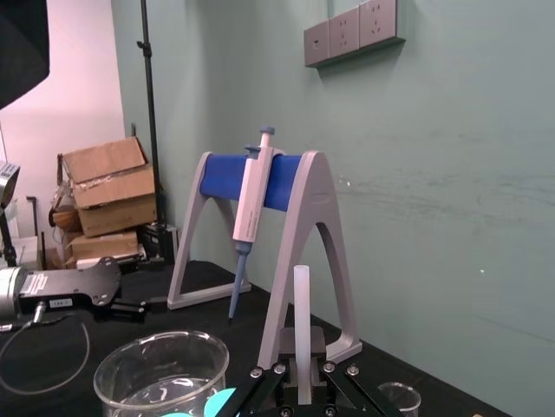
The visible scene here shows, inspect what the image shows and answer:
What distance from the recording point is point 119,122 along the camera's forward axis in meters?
2.421

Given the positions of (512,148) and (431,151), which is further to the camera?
(431,151)

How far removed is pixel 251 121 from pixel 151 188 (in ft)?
2.855

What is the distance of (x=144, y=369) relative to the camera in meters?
0.283

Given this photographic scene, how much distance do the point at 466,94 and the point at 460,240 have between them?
262 mm

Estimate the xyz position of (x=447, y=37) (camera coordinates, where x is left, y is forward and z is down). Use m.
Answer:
(-0.299, 0.609, -0.317)

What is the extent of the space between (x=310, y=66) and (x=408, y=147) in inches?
13.33

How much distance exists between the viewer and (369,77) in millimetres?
746

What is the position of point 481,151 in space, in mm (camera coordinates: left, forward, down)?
(-347, 586, -108)

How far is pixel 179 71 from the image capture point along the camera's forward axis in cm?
153.0

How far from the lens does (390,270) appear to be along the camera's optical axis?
768mm

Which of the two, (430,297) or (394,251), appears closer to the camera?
(430,297)

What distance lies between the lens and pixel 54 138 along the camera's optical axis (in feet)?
7.317

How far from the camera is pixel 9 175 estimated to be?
309 mm

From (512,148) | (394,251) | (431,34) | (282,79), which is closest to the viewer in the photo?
(512,148)

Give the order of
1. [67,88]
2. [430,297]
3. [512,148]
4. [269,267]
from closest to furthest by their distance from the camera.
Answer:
[512,148]
[430,297]
[269,267]
[67,88]

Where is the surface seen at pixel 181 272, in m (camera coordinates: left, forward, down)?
(0.174, 0.598, 0.102)

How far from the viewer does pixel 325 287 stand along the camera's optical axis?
93.4 cm

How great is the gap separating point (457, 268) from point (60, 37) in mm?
2608

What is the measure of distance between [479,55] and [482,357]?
0.540m

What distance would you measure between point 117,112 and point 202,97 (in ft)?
4.420

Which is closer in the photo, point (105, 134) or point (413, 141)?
point (413, 141)

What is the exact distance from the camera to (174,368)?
29.3 cm
